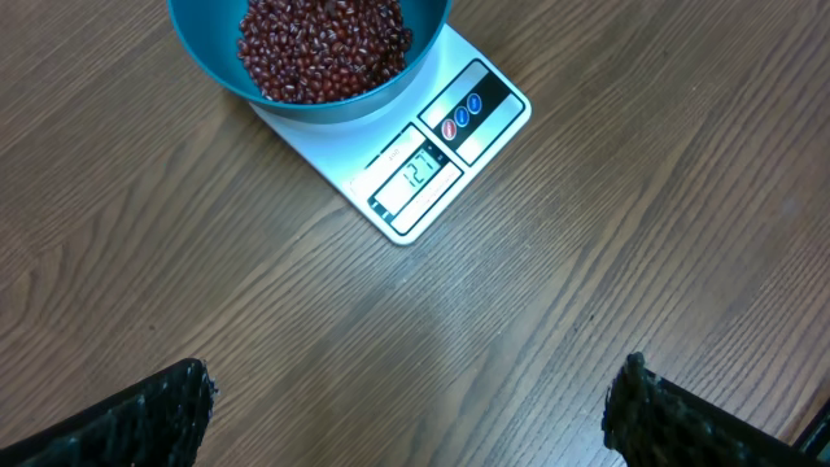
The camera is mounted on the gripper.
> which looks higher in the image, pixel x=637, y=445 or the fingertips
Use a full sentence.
The fingertips are higher in the image.
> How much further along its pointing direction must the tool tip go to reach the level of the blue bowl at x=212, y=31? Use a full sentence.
The approach-axis offset between the TCP and the blue bowl at x=212, y=31 is 22.8 centimeters.
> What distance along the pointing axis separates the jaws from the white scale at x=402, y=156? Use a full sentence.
In the gripper's forward direction, the gap from the tips to the white scale at x=402, y=156 measures 23.5 centimeters.
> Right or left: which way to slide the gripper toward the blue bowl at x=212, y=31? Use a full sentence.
The blue bowl at x=212, y=31 lies to the gripper's left.
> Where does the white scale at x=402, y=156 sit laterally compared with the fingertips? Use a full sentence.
The horizontal offset in the image from the tool tip to the white scale at x=402, y=156 is 1.1 centimeters to the left.
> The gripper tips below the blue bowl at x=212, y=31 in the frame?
Yes.
